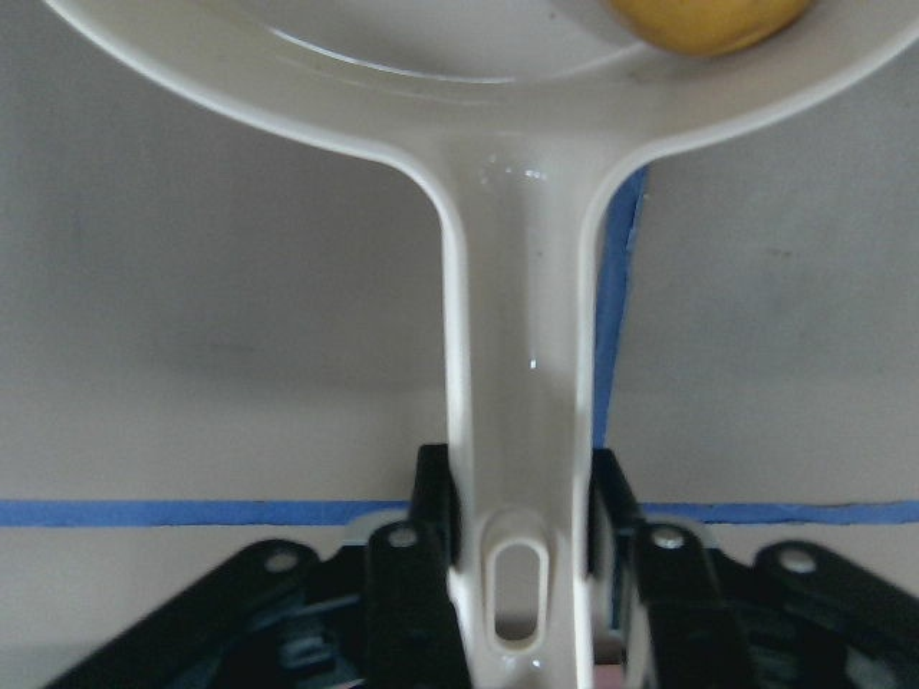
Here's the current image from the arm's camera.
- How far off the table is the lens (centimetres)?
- 19.7 cm
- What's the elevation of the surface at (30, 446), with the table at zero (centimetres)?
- 0.0 cm
